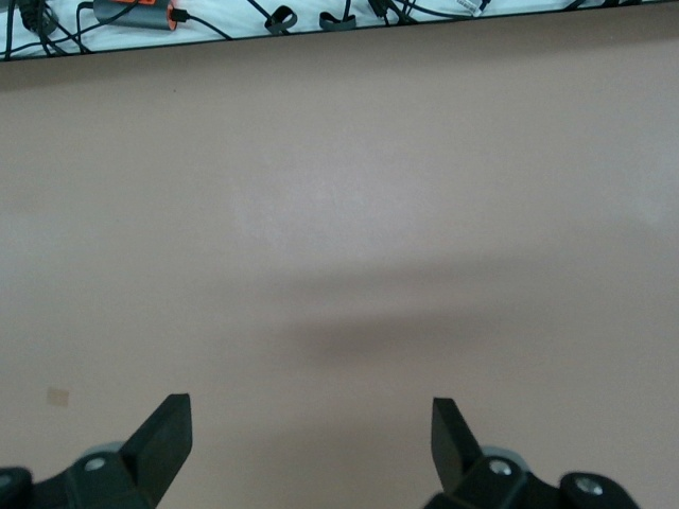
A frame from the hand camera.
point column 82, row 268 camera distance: 55.6 cm
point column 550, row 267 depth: 54.5 cm
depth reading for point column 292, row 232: 54.8 cm
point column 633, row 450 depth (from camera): 55.5 cm
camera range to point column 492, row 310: 54.9 cm
